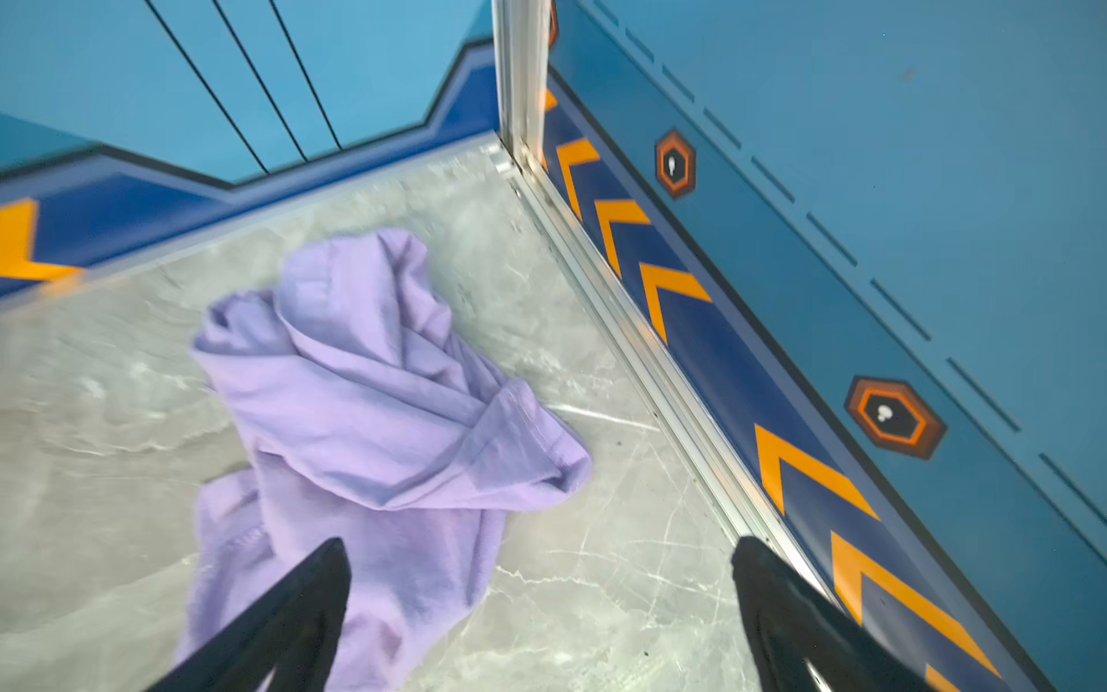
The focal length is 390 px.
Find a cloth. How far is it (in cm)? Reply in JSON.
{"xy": [398, 443], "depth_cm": 23.9}
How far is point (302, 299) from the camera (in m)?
0.29
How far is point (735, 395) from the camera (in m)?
0.32
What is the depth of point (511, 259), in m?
0.37
